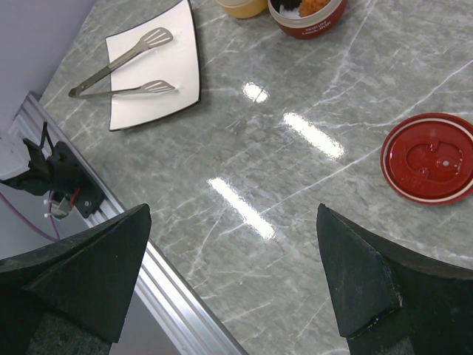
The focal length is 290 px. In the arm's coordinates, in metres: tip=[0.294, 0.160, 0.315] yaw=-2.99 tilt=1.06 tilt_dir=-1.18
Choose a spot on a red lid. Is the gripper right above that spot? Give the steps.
Red lid: at (427, 149)
Going straight down, the gripper lands at: (323, 214)
Gap right in the image ~ 0.137 m
Gap up in the image ~ 0.083 m
Image right, in the arm's axes = (cos(yaw), sin(yaw)) = (cos(-2.99), sin(-2.99)) = (-0.989, -0.151)
Image up, in the arm's axes = (-sin(yaw), cos(yaw)) = (0.151, -0.989)
Move = gap right * image right + gap up * image up = 0.137 * (-0.989, -0.151) + 0.083 * (0.151, -0.989) = (-0.123, -0.103) m
Target = tip + move = (0.294, 0.160) + (-0.123, -0.103) = (0.171, 0.057) m
Distance to move = sqrt((-0.123)**2 + (-0.103)**2) = 0.160 m
Lined up (within 0.02 m)? 0.160 >= 0.02, so no
